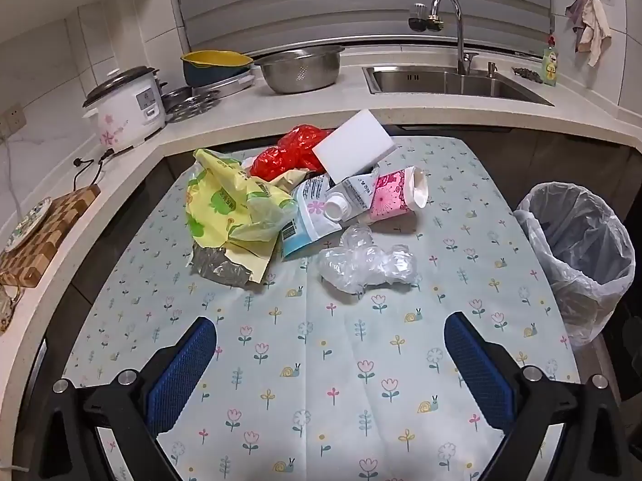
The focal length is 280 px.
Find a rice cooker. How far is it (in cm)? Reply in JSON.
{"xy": [125, 110], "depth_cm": 57.4}
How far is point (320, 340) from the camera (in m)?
0.272
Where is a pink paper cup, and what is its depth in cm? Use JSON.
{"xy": [401, 192], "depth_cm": 33.0}
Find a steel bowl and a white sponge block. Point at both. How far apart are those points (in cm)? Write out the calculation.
Steel bowl: at (308, 69), depth: about 66.5 cm
White sponge block: at (361, 140), depth: about 36.2 cm
Offset in the image plane: about 33.7 cm
Depth offset = 66.5 - 36.2 = 30.3 cm
Straight-line distance = sqrt(offset in the image plane^2 + depth offset^2) = sqrt(33.7^2 + 30.3^2) = 45.3 cm
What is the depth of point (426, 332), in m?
0.258
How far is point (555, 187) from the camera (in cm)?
38.9
